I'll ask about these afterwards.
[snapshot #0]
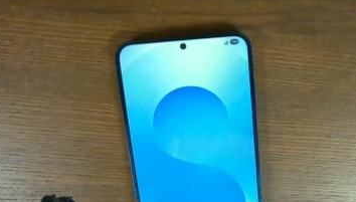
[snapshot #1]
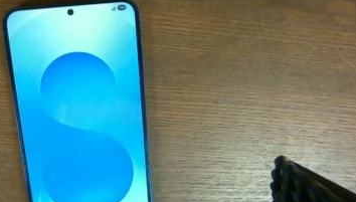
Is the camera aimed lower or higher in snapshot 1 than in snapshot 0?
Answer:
Lower.
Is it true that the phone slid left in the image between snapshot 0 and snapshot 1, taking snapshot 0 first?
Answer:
Yes.
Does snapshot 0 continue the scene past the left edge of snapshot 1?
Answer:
Yes.
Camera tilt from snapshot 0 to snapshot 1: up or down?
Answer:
Down.
